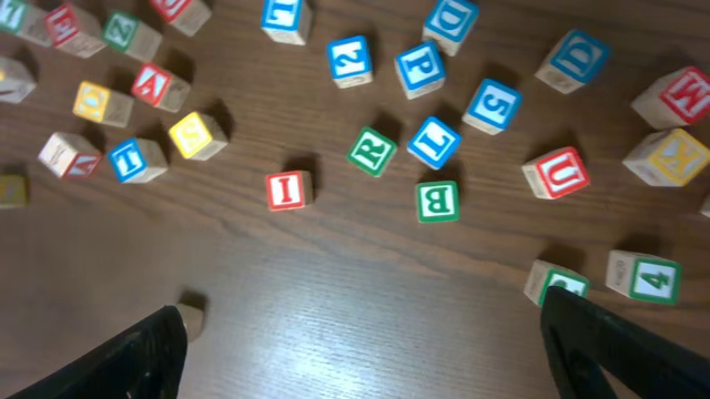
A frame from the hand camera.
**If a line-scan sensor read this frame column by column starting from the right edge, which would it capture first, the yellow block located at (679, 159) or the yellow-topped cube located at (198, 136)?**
the yellow block

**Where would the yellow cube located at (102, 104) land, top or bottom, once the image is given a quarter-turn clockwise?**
top

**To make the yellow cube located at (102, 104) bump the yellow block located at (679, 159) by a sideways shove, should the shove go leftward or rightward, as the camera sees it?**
rightward

